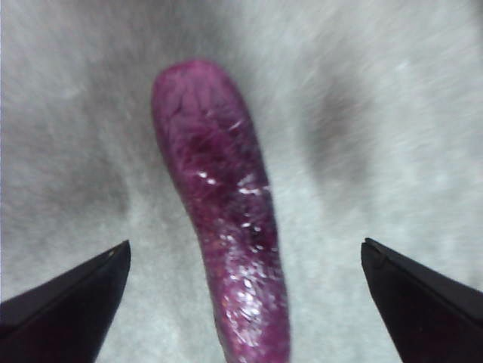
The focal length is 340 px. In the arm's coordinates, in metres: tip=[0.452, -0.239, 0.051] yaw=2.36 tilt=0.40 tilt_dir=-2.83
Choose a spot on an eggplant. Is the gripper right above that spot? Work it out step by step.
Eggplant: at (227, 218)
Where the gripper would land: (247, 251)
Offset right in the picture ≈ -0.008 m
Offset up in the picture ≈ 0.013 m
Picture right, in the arm's axes = (cos(yaw), sin(yaw)) = (cos(2.36), sin(2.36)) = (-0.710, 0.704)
Picture up, in the arm's axes = (-sin(yaw), cos(yaw)) = (-0.704, -0.710)
Move = offset right × picture right + offset up × picture up = -0.008 × (-0.710, 0.704) + 0.013 × (-0.704, -0.710) = (-0.003, -0.015) m
Target = tip + move = (0.452, -0.239) + (-0.003, -0.015) = (0.449, -0.254) m
Distance to move = √((-0.003)² + (-0.015)²) = 0.015 m
Lined up (within 0.02 m)? 0.015 < 0.02, so yes
